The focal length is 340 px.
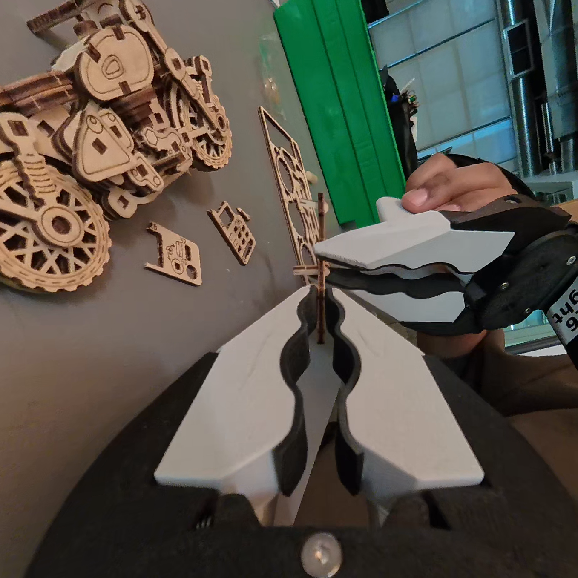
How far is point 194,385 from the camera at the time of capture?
86mm

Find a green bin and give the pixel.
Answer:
[338, 90]

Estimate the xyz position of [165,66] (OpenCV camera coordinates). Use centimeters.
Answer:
(-4.2, -7.7, 13.4)

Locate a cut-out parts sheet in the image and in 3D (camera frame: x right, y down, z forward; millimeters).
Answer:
[292, 178], at (6, -106, 351)

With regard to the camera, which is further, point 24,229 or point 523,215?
point 523,215

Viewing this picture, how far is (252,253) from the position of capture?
0.237 metres

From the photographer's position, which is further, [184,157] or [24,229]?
[184,157]

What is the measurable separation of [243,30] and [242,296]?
0.886 ft

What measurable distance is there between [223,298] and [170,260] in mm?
41

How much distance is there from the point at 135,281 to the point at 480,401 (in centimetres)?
12.8

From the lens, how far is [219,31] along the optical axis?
11.44 inches

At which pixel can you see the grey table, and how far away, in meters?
(29, 377), 0.100 meters

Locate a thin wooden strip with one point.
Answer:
[320, 231]

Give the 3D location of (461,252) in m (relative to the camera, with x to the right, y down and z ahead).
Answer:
(0.088, -0.017, 0.167)

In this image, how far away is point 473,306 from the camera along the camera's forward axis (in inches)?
7.79

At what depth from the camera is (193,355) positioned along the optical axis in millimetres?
159

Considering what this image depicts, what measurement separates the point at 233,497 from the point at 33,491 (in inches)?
2.64

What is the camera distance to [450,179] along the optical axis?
19.7 cm

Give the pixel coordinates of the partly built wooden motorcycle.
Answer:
[95, 142]

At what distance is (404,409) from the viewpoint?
0.074m

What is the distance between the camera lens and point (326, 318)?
128 millimetres

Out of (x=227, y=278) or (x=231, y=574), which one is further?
(x=227, y=278)
